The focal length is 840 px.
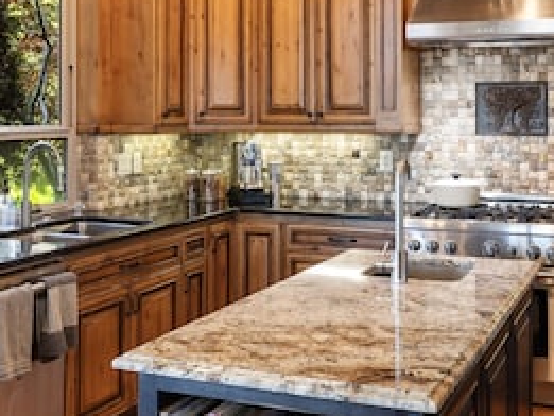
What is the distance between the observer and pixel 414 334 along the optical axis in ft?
6.90

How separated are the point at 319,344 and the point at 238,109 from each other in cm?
316

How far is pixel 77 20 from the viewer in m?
4.59

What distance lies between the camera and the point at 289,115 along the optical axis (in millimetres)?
4988

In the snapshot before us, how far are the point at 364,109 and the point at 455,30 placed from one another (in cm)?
73

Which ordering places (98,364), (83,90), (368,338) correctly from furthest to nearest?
1. (83,90)
2. (98,364)
3. (368,338)

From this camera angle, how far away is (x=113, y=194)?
188 inches

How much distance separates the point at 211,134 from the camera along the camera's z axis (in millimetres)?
5558

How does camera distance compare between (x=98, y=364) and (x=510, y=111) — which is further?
(x=510, y=111)

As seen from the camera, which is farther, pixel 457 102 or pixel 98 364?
pixel 457 102

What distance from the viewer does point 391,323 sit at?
2.21 metres

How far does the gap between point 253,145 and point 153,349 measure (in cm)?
341

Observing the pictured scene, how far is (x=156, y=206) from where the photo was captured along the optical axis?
16.3 ft

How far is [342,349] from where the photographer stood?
6.58 feet

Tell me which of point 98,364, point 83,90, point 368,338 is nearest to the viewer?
point 368,338

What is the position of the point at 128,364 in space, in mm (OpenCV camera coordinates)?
(-335, 349, 1988)

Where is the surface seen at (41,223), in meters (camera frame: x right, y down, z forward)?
(-1.15, 0.07, 4.25)

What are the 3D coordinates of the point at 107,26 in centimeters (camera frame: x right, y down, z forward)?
(-94, -101, 465)

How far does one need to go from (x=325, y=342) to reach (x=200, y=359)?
31cm

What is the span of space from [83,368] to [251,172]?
1.92 metres

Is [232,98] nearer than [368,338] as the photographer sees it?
No

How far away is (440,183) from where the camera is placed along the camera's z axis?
4.64 meters

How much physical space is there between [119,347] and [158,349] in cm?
201
